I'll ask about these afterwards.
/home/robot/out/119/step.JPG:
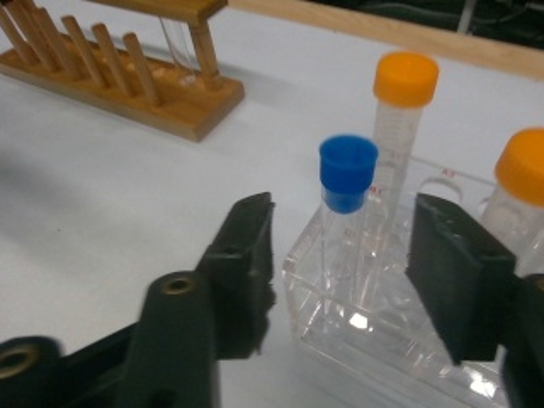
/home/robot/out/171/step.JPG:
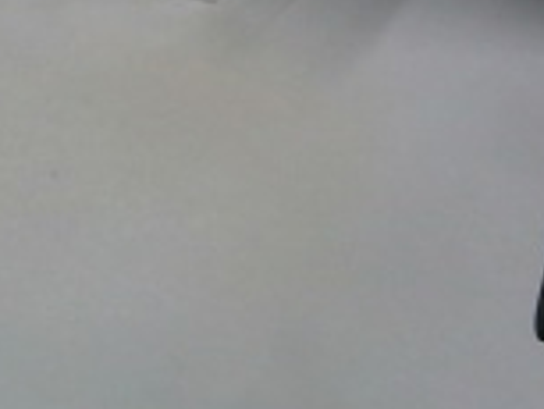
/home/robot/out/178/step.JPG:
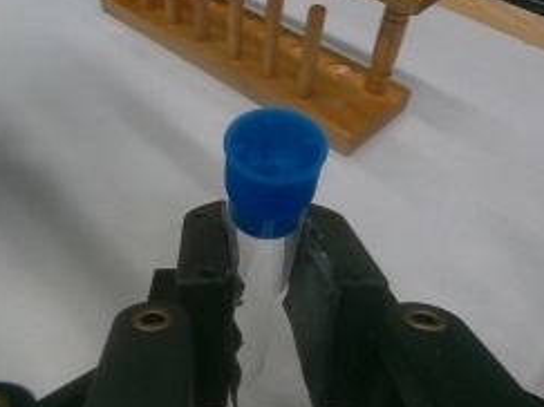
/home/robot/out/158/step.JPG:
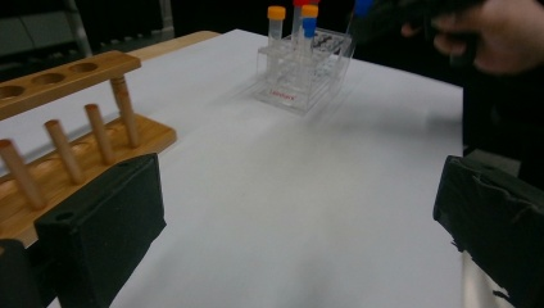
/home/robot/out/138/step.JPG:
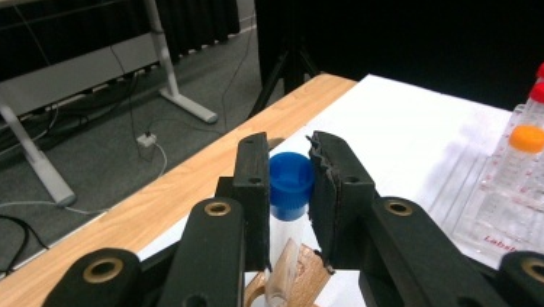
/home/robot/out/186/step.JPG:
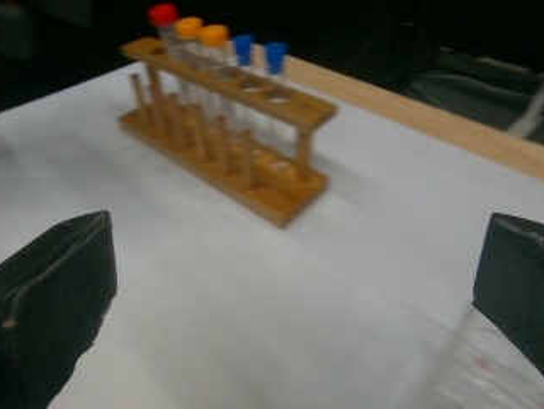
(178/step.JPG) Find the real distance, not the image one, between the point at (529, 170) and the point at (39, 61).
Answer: About 13.0 inches, straight-line.
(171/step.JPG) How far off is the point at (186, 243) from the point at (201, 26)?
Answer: About 6.0 inches.
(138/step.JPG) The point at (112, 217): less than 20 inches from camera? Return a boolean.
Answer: True
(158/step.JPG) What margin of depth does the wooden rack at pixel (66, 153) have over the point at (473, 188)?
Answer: Just about 5.4 inches.
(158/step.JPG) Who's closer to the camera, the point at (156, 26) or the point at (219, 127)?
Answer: It's the point at (219, 127).
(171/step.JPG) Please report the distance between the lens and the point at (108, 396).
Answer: 7.6 inches or so.
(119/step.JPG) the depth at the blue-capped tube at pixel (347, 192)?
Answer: I'd say 4.0 inches.
